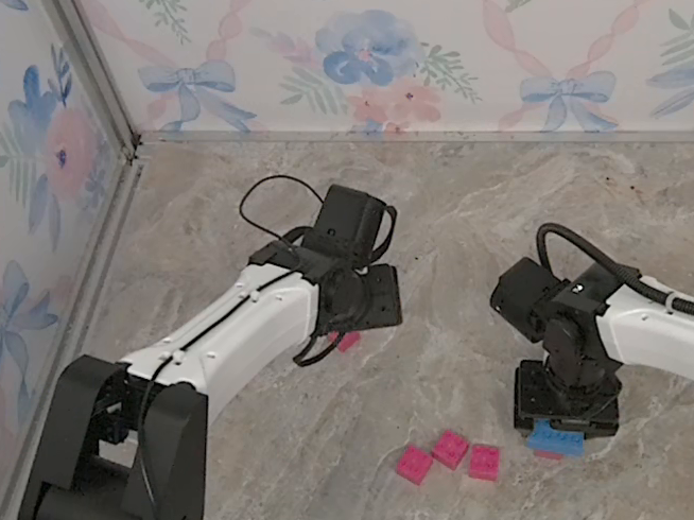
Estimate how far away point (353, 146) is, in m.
1.223
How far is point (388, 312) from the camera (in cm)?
86.0
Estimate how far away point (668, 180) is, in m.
1.184
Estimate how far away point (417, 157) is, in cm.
120.8
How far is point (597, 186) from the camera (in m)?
1.176
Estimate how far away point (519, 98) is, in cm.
121.6
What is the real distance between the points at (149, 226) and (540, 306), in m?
0.646
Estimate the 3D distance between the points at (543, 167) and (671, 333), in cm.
61.5
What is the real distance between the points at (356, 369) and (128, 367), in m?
0.497
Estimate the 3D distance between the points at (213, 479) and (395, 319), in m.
0.283
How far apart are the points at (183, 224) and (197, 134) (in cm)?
19.4
